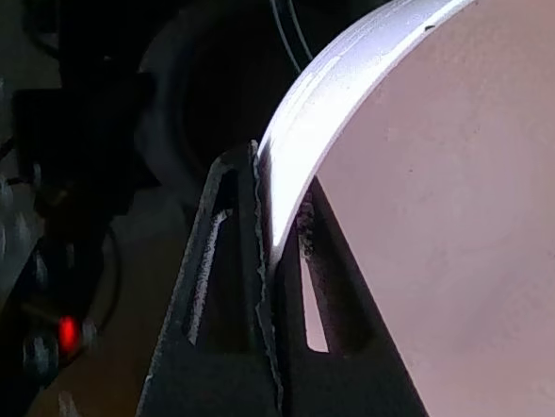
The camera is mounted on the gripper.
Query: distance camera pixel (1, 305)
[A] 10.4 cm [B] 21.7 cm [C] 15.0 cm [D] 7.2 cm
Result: B
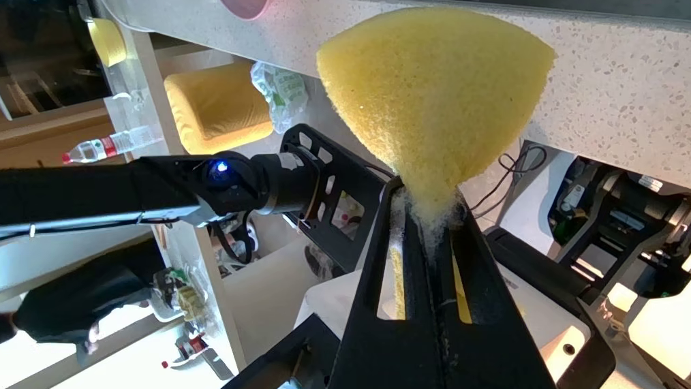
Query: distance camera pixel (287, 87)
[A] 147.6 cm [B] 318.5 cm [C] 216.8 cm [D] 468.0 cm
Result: C
